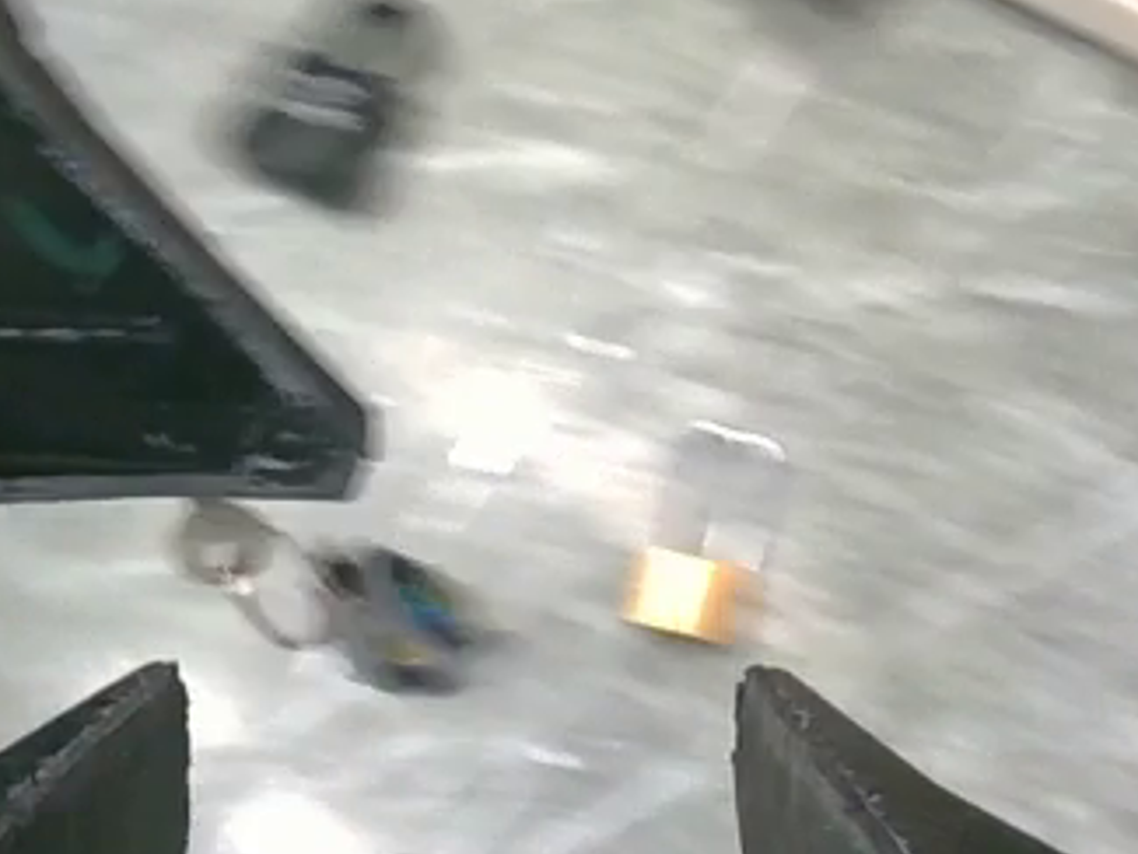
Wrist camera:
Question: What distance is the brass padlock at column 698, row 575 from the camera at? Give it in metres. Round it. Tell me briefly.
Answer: Maybe 0.44 meters.

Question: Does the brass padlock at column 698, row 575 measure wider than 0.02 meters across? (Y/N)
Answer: Y

